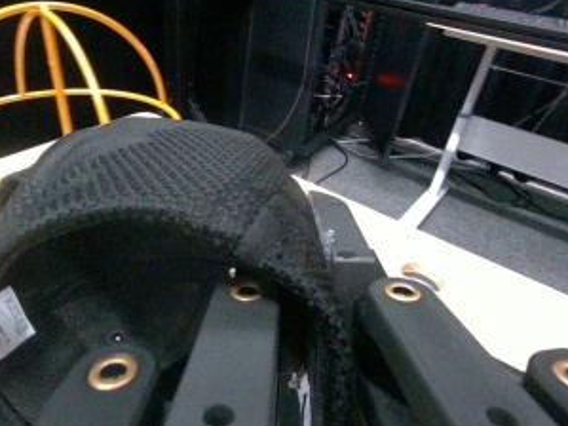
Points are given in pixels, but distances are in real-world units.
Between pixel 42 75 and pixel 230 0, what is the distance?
65.9 cm

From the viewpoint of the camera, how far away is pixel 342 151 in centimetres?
212.9

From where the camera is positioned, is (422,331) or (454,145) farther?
(454,145)

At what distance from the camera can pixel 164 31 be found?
4.797 feet

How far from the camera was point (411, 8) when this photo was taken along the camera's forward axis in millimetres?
1019

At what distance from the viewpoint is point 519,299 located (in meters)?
0.468

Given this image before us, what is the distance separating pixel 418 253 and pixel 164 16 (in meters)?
1.326

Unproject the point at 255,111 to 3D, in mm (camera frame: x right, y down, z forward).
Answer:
(-122, -428, 1729)

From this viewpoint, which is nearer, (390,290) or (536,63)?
(390,290)

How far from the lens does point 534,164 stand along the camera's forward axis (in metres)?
1.572

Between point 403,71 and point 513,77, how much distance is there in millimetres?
414

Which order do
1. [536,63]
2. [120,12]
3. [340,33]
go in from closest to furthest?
[120,12] → [536,63] → [340,33]

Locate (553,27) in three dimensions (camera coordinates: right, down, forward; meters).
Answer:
(0.596, -0.411, 0.944)

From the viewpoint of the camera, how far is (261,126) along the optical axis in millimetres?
1758

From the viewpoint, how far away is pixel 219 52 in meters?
1.511

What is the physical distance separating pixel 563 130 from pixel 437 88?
0.526 meters

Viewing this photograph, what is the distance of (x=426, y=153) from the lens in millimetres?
2098

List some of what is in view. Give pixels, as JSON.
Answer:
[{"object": "stand", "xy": [57, 71]}]
